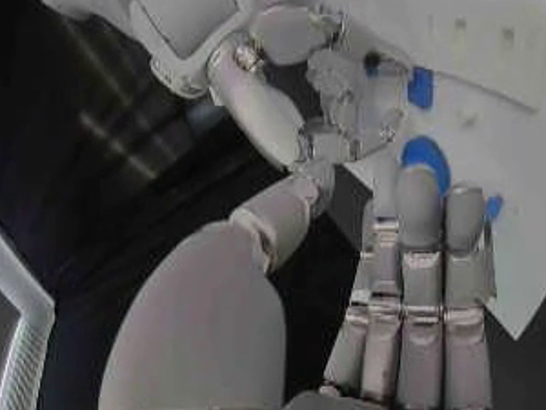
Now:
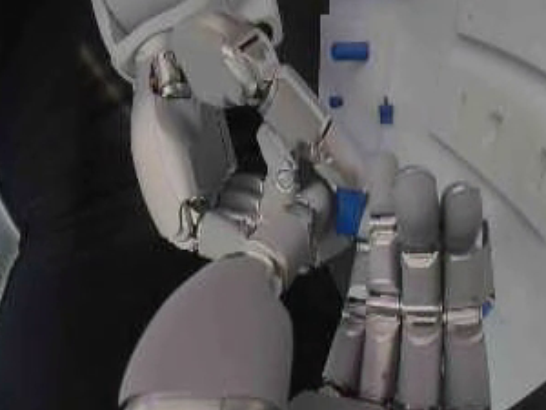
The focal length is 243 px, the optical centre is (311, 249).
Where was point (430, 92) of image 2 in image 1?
[402, 29]
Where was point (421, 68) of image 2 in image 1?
[390, 13]
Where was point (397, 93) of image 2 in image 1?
[376, 44]
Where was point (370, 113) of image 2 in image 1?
[357, 72]
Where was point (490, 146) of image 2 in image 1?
[461, 50]
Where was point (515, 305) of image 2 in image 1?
[522, 186]
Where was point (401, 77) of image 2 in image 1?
[376, 28]
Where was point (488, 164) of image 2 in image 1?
[463, 67]
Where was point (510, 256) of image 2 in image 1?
[505, 141]
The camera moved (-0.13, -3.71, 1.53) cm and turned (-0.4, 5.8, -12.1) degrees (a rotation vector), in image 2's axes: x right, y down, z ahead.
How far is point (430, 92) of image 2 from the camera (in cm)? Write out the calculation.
Same point in image 1: (402, 29)
Lens distortion: too large to triangulate
Depth ≈ 16.3 cm
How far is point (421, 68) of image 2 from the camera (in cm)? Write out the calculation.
Same point in image 1: (390, 13)
Lens distortion: too large to triangulate
Depth ≈ 16.5 cm
